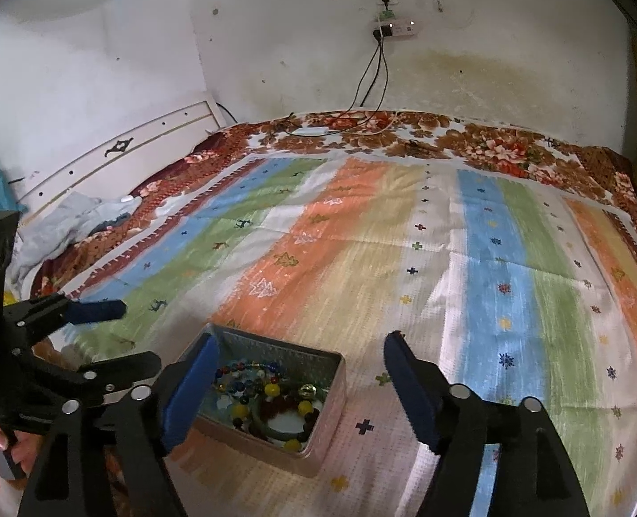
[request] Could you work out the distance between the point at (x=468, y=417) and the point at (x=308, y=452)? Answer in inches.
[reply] 4.8 in
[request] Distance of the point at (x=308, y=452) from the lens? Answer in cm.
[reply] 14.1 cm
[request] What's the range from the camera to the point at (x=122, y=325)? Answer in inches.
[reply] 13.1 in
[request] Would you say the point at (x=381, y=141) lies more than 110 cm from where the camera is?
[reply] no
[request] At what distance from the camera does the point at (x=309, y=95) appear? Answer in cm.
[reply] 106.5 cm
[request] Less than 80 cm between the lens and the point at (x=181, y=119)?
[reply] no
